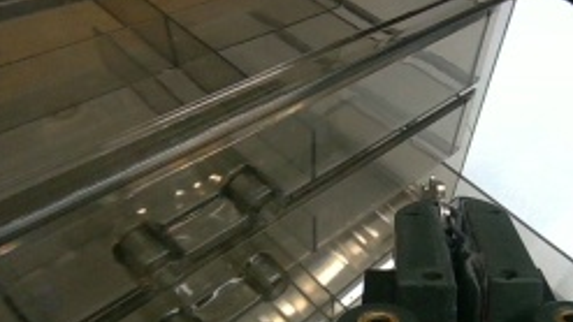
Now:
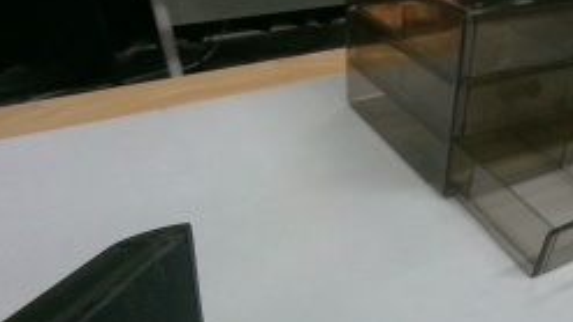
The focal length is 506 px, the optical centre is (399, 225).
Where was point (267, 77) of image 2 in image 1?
out of view
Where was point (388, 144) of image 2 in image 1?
out of view
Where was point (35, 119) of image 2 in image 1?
out of view
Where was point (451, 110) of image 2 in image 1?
out of view
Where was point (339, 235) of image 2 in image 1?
out of view
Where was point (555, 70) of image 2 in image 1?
out of view
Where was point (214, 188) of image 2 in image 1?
out of view
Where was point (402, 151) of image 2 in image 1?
out of view
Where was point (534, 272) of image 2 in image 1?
out of view
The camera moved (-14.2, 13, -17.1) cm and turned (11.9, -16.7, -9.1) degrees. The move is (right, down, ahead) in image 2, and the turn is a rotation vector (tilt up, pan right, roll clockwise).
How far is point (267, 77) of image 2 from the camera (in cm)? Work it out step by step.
Same point in image 1: out of view, so can't triangulate
Estimated depth ≈ 45.0 cm
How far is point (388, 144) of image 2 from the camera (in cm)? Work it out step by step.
Same point in image 1: out of view, so can't triangulate
Estimated depth ≈ 33.9 cm
